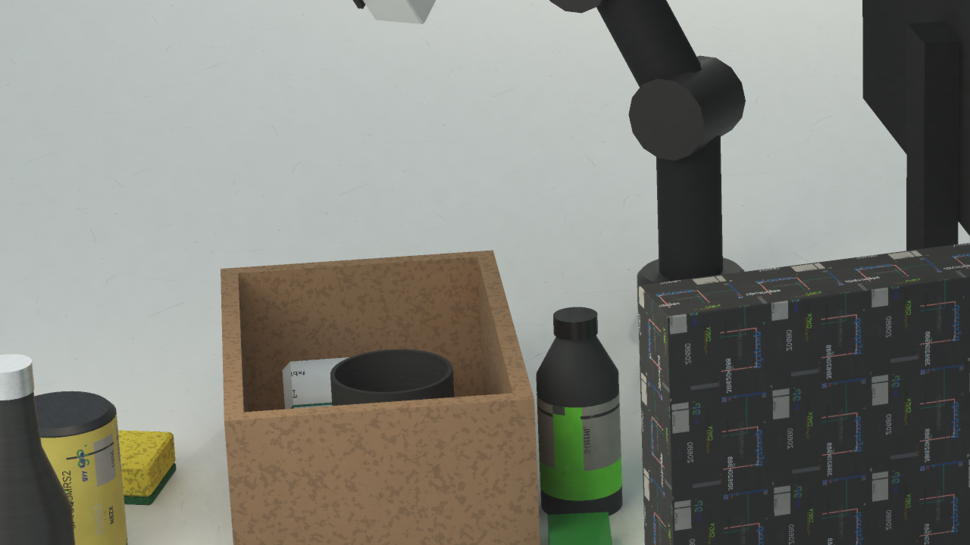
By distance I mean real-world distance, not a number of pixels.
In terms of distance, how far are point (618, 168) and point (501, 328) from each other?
750 millimetres

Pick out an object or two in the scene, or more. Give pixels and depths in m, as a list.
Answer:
- bottle (579, 419): 2.138 m

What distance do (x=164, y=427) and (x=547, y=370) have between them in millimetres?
355

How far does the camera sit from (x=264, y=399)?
234.5 centimetres

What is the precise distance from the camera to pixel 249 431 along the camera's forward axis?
6.706 feet

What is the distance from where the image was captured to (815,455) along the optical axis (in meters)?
1.757

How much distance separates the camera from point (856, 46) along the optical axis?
10.710 feet

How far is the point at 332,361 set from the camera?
2.260 m

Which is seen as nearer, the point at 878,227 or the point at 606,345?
the point at 606,345

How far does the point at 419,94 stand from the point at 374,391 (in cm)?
100.8

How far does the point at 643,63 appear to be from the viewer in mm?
2464

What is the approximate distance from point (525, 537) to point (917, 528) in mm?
369

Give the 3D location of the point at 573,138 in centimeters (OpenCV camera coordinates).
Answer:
(8.3, -12.7, 300.3)

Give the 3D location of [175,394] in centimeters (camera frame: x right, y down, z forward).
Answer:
(-23.5, 9.3, 241.8)

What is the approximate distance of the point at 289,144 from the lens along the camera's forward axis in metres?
3.023

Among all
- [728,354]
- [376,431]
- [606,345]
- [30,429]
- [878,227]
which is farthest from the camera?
[878,227]

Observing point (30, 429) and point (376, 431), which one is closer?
point (30, 429)

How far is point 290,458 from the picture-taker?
205.3cm
